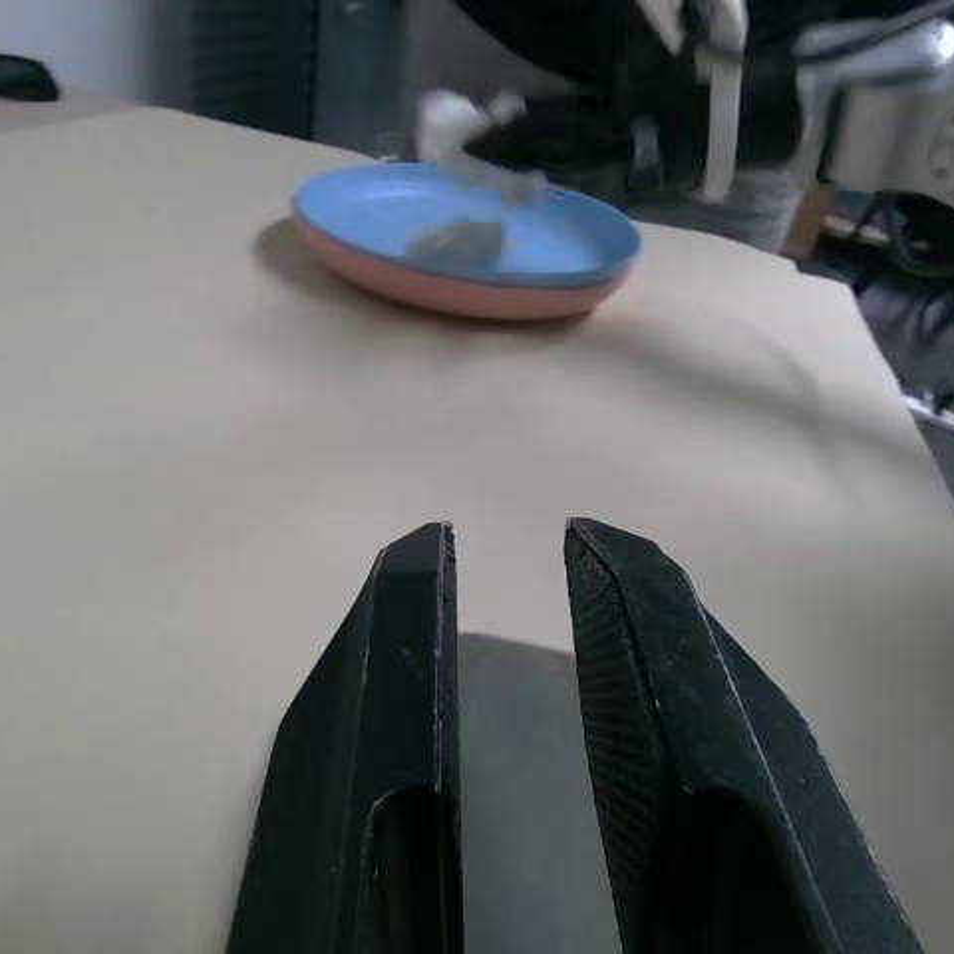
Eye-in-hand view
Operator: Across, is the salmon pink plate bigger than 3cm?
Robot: yes
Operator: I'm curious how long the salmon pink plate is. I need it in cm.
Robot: Roughly 17.4cm.
